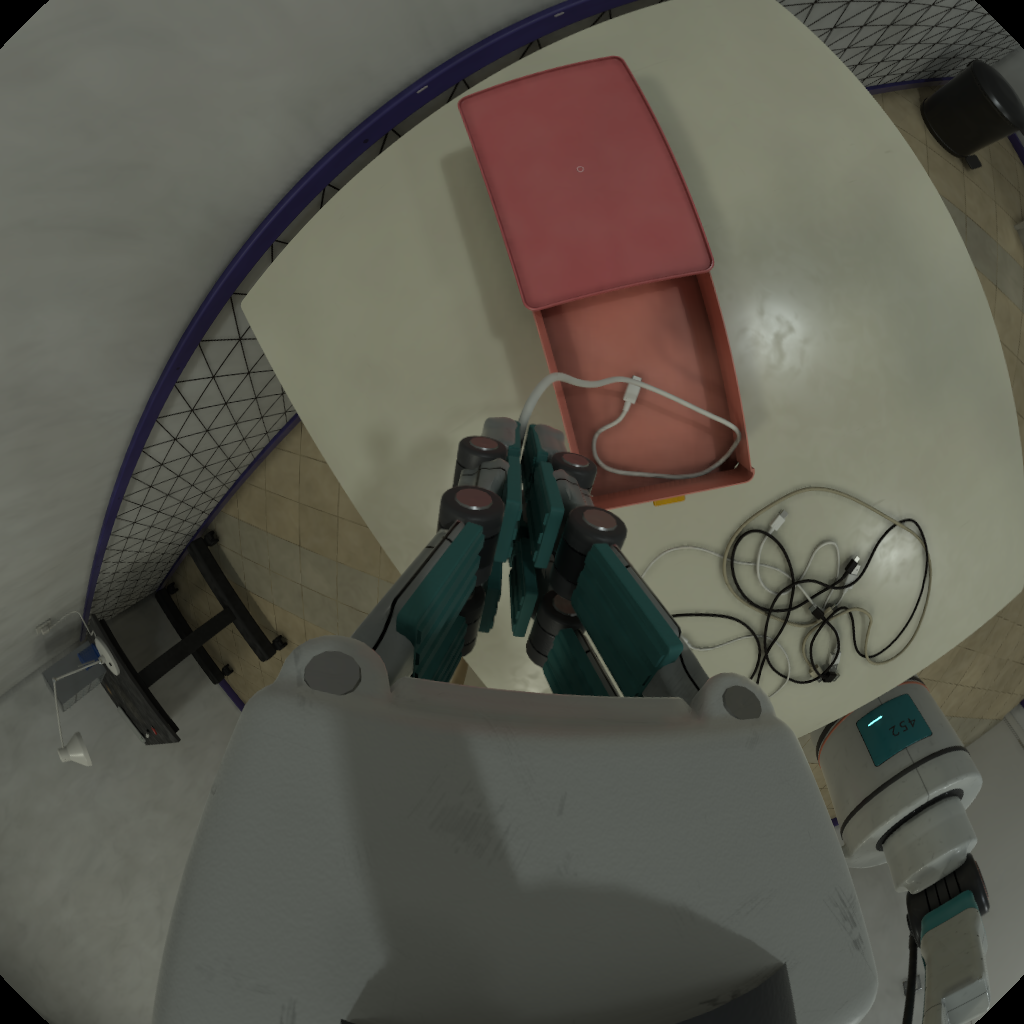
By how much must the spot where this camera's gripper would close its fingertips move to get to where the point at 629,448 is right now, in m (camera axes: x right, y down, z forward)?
(0.101, -0.050, 0.198)

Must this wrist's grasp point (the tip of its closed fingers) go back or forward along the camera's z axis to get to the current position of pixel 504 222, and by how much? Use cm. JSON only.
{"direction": "forward", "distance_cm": 11.6}

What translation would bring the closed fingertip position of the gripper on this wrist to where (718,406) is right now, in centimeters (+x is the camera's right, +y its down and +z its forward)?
(17.4, -8.5, 16.7)

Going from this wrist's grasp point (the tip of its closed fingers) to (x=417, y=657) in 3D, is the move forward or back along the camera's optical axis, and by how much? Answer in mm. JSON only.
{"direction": "back", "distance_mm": 83}

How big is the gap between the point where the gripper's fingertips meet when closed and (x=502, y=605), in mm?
361

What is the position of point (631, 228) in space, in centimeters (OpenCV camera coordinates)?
(8.7, -20.7, 24.6)

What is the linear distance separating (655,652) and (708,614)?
1.382ft

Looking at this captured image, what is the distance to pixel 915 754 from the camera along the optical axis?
1.202ft

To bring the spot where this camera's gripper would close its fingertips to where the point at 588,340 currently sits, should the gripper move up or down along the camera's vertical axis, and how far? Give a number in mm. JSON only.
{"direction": "up", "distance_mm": 139}

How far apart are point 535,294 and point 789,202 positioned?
0.30 metres

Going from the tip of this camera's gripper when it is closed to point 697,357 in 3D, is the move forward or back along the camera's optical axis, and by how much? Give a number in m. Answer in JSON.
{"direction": "forward", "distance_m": 0.158}

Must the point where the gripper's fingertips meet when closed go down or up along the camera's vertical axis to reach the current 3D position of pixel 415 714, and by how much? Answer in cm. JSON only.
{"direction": "down", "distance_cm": 2.9}

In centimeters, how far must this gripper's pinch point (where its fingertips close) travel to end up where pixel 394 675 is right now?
9.7

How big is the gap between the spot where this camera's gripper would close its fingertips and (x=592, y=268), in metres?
0.22

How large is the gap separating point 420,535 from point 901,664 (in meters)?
0.70

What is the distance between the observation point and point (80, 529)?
68.2 cm

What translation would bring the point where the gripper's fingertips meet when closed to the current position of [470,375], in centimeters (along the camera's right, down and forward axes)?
(-4.3, -13.5, 26.0)

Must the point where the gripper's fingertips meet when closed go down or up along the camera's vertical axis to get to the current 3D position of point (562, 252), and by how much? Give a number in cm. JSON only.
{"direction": "up", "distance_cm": 18.7}

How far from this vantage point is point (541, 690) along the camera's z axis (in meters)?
0.52

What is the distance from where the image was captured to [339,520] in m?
1.40
